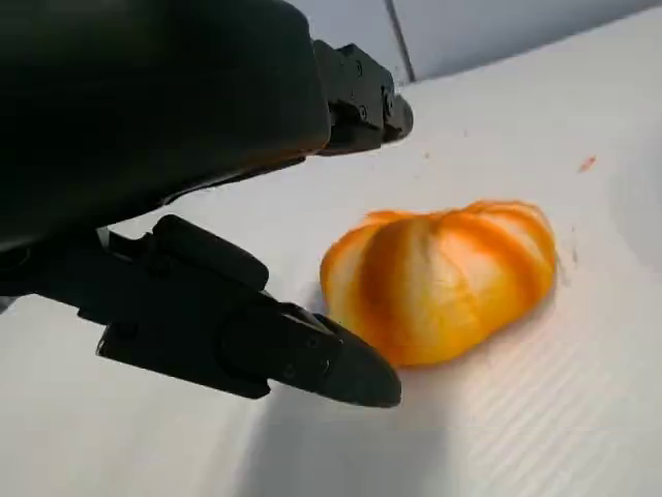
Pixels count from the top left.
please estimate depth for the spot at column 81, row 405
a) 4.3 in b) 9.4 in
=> b
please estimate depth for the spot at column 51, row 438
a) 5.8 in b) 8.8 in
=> b
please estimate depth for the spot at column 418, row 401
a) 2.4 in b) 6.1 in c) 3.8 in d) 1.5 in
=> b
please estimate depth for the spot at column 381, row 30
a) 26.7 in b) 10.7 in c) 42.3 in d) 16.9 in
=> d
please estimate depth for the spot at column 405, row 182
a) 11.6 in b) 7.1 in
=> a
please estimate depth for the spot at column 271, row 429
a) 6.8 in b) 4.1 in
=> a
